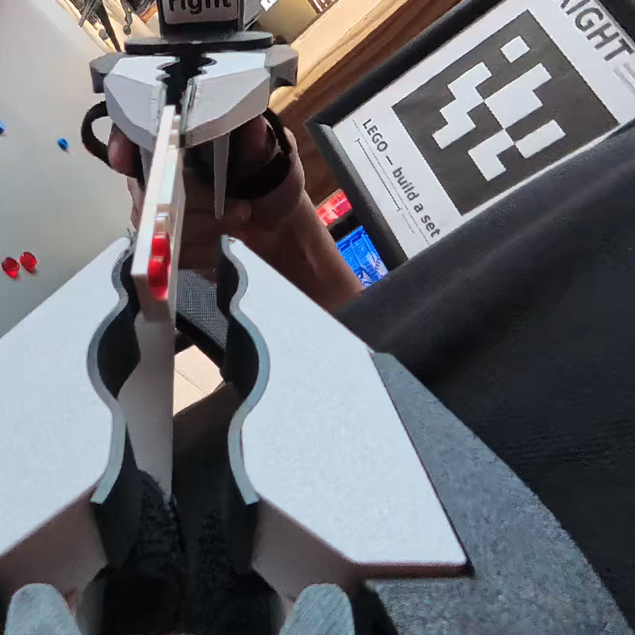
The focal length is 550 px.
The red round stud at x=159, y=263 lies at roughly 11 cm from the camera.
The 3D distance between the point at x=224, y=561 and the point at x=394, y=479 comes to 16 cm.
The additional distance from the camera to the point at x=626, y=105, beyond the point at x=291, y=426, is 50 cm.
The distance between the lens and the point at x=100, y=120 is 38 cm.
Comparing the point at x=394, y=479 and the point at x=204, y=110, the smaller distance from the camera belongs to the point at x=394, y=479.
